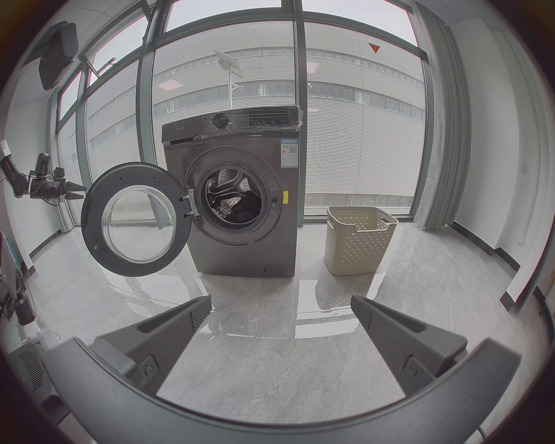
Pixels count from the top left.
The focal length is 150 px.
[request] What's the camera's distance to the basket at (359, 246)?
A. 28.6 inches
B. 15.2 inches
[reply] A
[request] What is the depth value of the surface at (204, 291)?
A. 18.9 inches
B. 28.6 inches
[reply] B
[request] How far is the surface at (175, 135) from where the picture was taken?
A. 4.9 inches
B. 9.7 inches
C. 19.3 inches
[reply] C
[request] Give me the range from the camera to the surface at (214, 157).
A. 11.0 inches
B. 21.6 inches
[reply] B
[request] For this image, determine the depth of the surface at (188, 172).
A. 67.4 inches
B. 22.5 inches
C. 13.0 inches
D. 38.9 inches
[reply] B
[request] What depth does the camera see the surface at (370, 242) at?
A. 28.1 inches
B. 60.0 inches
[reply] A
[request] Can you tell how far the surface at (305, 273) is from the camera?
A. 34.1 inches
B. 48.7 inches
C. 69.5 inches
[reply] A
